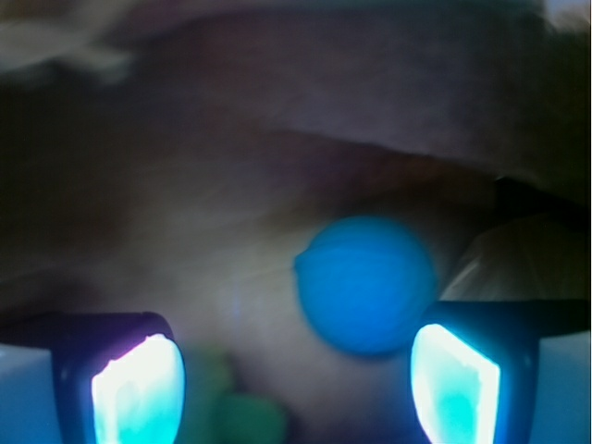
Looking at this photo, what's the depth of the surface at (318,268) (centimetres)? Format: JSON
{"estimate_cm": 8.2}

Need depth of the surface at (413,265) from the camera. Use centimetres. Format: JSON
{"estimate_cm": 7.8}

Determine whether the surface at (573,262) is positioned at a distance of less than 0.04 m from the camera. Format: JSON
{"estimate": false}

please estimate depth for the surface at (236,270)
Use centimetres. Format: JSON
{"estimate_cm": 11.2}

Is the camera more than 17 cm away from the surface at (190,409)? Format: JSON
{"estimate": false}

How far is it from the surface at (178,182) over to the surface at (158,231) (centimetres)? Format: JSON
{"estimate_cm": 2.2}

